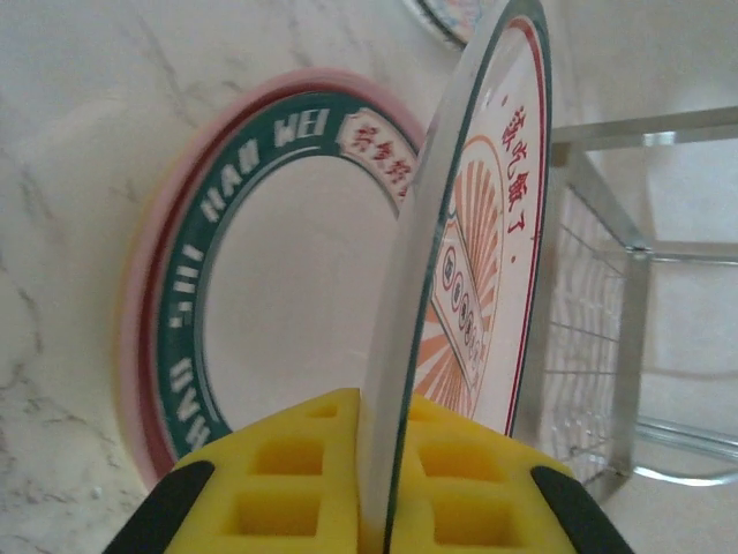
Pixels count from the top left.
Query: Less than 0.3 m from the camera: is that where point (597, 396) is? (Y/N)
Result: N
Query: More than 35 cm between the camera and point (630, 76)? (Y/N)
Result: Y
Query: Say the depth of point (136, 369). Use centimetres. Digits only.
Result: 12.2
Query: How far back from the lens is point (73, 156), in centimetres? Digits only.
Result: 13.9
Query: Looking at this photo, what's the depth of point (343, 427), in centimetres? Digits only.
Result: 7.4
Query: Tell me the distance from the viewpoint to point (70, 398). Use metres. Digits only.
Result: 0.143
